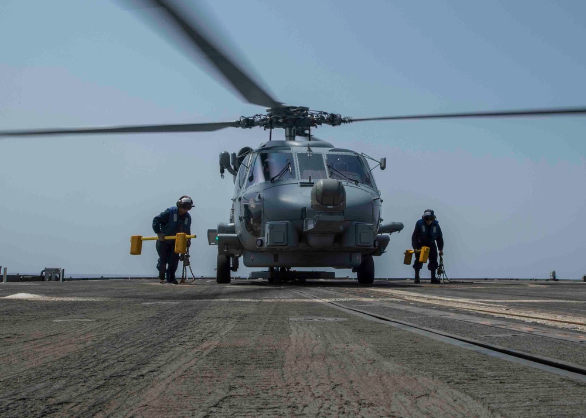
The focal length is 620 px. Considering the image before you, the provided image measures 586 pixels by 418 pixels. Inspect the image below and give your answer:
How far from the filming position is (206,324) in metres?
3.82

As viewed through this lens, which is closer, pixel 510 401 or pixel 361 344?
pixel 510 401

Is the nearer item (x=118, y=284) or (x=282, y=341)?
(x=282, y=341)

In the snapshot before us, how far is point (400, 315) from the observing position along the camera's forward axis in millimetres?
4559

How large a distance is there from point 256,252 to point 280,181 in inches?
66.4

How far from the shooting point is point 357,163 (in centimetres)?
1395

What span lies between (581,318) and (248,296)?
3898 millimetres

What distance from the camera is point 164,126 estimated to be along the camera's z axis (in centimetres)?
1038

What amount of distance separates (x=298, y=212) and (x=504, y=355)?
9.78 m

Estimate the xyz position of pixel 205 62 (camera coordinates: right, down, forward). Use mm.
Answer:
(-406, -684, 2891)

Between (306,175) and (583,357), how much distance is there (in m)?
10.8

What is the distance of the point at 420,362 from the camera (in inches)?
93.4

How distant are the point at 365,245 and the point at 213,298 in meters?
6.20

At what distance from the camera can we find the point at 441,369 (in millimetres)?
2227

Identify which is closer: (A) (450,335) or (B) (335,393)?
(B) (335,393)

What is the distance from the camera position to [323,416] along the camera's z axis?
5.11 ft

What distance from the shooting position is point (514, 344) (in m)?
2.90

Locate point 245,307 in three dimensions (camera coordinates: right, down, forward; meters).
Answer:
(-0.41, 0.84, 5.29)

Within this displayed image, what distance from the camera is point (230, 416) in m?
1.57

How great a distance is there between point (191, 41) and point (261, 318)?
2267mm

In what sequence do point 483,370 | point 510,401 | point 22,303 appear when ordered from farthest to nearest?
1. point 22,303
2. point 483,370
3. point 510,401

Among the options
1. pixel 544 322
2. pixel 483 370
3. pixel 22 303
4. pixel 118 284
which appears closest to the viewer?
pixel 483 370

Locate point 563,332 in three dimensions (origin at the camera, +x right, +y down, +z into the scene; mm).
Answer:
(1529, 698, 3508)
